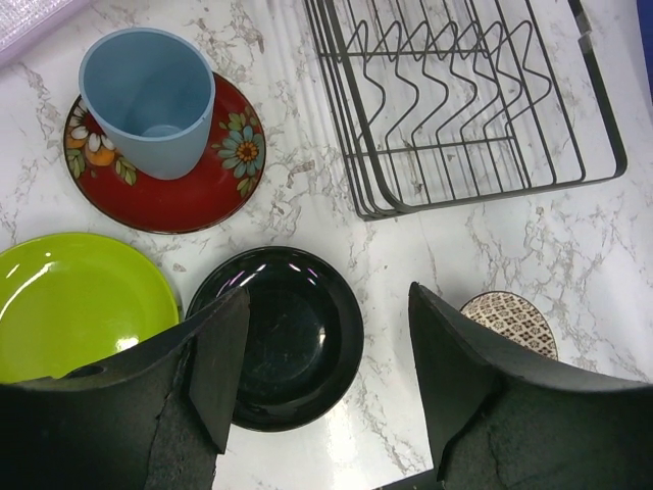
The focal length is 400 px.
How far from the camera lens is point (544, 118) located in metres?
0.498

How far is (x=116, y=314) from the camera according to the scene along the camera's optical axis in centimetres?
31.1

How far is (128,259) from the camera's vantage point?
0.313 metres

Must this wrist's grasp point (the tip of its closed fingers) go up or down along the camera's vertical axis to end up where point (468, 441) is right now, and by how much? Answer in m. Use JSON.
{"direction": "down", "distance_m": 0.023}

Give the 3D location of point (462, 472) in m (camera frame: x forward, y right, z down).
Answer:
(0.089, 0.029, 0.051)

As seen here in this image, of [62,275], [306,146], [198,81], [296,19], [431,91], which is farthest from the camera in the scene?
[431,91]

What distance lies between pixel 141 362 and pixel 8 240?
1.013ft

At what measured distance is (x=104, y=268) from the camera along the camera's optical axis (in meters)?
0.313

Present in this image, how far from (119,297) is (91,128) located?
0.142m

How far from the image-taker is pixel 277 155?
0.383 metres

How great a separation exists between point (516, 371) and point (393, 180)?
0.356 metres

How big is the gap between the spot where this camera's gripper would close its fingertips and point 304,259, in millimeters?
203

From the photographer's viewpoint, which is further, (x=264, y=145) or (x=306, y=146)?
(x=306, y=146)

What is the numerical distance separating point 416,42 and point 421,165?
15.4 cm

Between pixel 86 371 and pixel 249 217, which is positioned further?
pixel 249 217

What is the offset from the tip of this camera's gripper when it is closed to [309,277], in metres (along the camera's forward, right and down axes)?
(0.205, -0.018, 0.008)

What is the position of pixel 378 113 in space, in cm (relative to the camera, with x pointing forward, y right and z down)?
(42.6, 4.9, -14.2)

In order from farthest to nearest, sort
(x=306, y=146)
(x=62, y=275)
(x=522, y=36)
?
(x=522, y=36)
(x=306, y=146)
(x=62, y=275)

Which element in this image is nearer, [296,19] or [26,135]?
[26,135]

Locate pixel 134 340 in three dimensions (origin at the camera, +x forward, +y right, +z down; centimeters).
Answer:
(31.2, -15.5, 7.4)

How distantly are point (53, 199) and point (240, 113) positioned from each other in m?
0.170

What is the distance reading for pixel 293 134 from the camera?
1.288 feet

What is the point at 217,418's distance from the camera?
0.356ft

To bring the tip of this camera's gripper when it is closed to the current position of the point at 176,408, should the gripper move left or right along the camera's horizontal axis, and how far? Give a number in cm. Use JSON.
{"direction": "left", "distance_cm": 3.0}

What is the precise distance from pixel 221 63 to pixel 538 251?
39.3 centimetres

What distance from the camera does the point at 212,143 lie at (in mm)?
359

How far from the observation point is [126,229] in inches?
13.00
